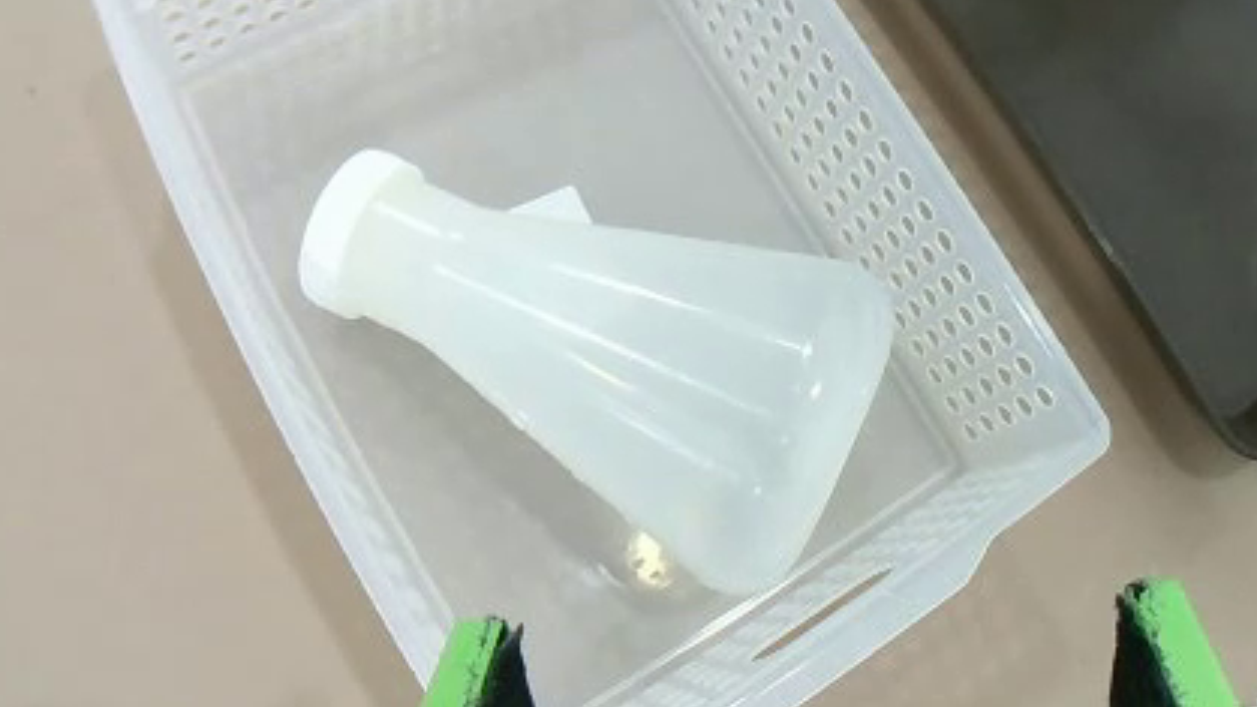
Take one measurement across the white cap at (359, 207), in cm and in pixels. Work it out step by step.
Real size ≈ 5.1 cm
Edges: (316, 305), (385, 151)
Apparent size = sqrt((385 - 316)^2 + (305 - 151)^2) = 169 px
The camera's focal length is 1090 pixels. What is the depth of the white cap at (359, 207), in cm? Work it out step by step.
Depth = focal length * real size / apparent size = 1090 * 5.1 / 169 = 32.9 cm
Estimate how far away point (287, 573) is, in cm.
32.0
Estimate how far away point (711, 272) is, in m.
0.30
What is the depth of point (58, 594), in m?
0.29
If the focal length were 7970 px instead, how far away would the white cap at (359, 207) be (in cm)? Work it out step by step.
Depth = focal length * real size / apparent size = 7970 * 5.1 / 169 = 240.5 cm
